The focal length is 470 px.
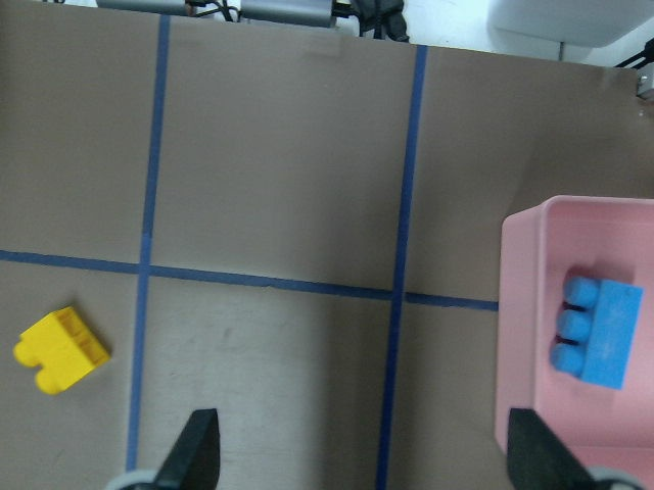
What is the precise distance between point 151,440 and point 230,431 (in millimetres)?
78

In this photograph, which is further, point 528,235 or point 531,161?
point 531,161

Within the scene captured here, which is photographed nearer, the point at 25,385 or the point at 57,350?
the point at 57,350

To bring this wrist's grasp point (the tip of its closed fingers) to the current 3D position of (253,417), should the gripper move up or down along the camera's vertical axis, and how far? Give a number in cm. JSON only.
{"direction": "down", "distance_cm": 10.8}

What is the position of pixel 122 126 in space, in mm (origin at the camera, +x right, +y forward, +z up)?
(-196, 448, 115)

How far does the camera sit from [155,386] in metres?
0.460

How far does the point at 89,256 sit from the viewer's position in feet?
1.488

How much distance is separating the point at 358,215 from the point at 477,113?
0.149m

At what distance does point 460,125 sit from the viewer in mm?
451

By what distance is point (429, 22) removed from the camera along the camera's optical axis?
0.517 meters

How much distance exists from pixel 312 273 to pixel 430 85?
0.211m

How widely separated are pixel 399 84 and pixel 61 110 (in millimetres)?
320

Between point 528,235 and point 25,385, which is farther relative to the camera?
point 25,385

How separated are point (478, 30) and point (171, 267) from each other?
1.351 feet

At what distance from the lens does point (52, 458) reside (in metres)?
0.463

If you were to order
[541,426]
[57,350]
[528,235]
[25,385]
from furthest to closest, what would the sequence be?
[25,385] > [57,350] > [528,235] > [541,426]

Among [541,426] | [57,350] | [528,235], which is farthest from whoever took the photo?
[57,350]

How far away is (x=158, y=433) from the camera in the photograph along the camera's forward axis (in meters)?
0.462

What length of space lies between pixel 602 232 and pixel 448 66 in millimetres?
216

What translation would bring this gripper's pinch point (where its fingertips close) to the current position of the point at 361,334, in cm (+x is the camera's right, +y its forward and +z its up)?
(1.8, 29.8, -2.7)

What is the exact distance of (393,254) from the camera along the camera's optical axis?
45.5cm

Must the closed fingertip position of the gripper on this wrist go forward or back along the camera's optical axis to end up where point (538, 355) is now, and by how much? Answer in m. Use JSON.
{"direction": "forward", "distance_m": 0.205}

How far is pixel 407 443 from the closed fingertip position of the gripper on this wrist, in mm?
338

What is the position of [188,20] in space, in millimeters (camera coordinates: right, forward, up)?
(-133, 445, 213)

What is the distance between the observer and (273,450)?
463mm

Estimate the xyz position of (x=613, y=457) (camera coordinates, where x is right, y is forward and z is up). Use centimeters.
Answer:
(27.5, 45.6, -20.4)

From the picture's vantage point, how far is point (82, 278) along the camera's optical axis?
0.455m
